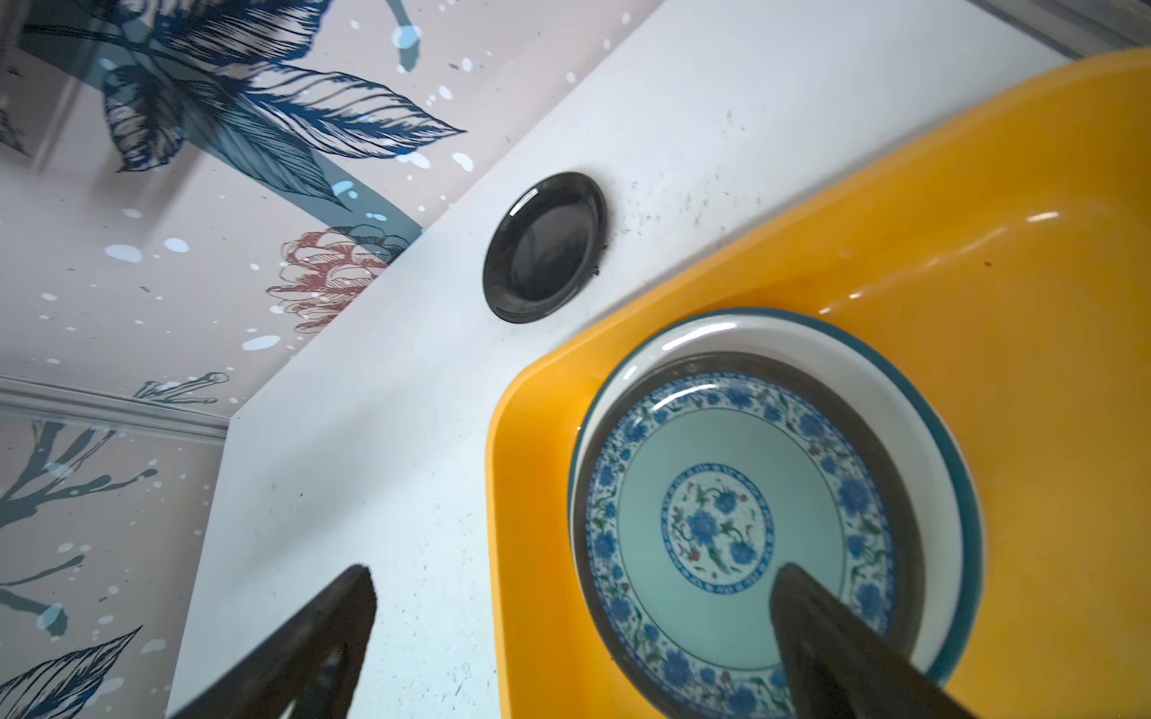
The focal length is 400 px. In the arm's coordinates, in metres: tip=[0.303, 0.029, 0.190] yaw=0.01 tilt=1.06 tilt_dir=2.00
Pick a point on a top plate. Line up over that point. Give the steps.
Top plate: at (717, 523)
Going straight down, the gripper lands at: (728, 573)
Gap right in the picture ≈ -0.002 m
Gap up in the picture ≈ 0.020 m
Picture right, in the arm's axes = (cos(yaw), sin(yaw)) = (cos(0.01), sin(0.01)) = (1.000, 0.010)
Picture up, in the arm's axes = (-sin(yaw), cos(yaw)) = (-0.010, 1.000)
Move = gap right × picture right + gap up × picture up = -0.002 × (1.000, 0.010) + 0.020 × (-0.010, 1.000) = (-0.002, 0.020) m
Goal = tip + move = (0.303, 0.029) + (-0.002, 0.020) = (0.301, 0.049) m
Length of the move = √((-0.002)² + 0.020²) = 0.02010 m
Lined up already (within 0.02 m)? 0.02010 ≥ 0.02, so no
